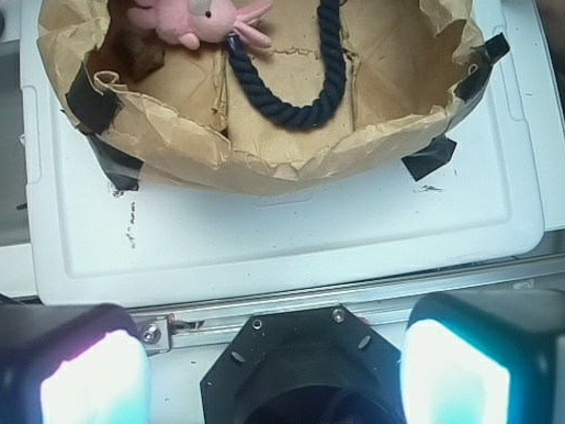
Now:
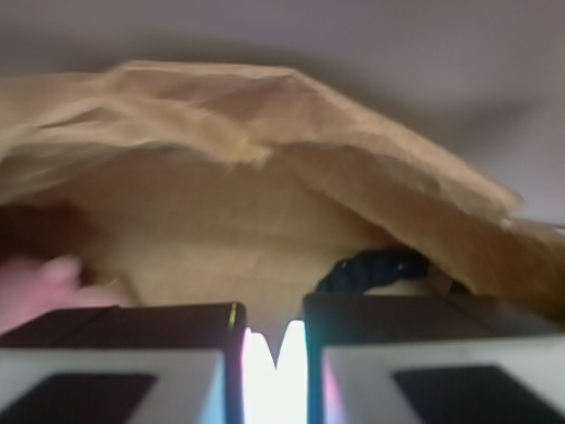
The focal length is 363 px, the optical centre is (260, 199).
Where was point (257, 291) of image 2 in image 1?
out of view
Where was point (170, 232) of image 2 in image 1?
out of view
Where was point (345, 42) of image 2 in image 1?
out of view
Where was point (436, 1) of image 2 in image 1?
out of view
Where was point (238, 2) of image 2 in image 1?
out of view
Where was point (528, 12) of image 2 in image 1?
out of view
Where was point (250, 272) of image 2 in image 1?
out of view
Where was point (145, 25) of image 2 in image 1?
out of view
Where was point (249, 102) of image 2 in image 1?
out of view
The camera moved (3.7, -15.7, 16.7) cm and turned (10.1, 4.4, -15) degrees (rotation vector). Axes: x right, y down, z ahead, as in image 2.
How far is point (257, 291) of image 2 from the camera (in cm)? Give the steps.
Same point in image 1: out of view, so can't triangulate
Depth by eye ≈ 16.3 cm
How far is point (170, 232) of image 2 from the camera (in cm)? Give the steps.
Same point in image 1: out of view, so can't triangulate
Depth by eye ≈ 16.0 cm
